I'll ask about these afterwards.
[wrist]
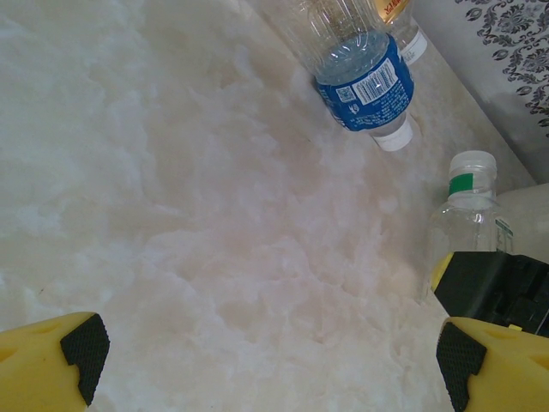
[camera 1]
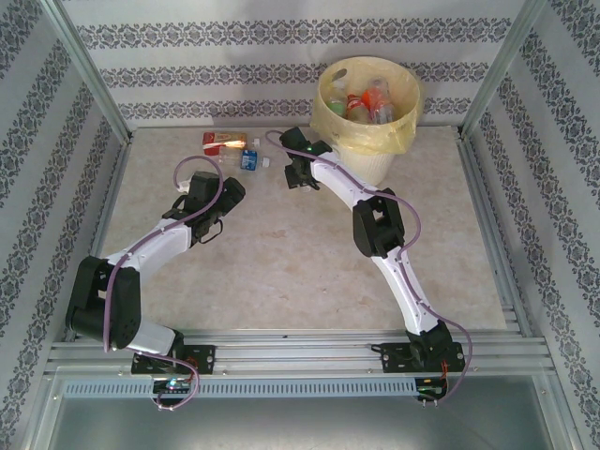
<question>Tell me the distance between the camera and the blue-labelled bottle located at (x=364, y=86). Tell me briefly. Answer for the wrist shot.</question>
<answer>0.230 m, roughly.</answer>
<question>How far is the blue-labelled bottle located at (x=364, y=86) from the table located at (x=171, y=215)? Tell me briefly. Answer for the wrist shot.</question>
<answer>roughly 0.154 m</answer>
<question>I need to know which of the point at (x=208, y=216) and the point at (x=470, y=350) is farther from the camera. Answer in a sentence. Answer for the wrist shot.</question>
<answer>I'd go with the point at (x=208, y=216).</answer>
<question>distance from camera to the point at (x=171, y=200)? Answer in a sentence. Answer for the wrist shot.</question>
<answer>The point at (x=171, y=200) sits about 0.197 m away.</answer>
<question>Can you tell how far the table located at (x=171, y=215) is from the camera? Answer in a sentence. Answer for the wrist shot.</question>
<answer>It's roughly 0.196 m from the lens.</answer>
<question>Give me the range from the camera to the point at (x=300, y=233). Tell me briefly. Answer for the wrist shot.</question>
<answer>Roughly 0.245 m.</answer>
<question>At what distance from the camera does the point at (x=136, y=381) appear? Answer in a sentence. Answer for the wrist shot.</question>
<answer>That's 0.173 m.</answer>
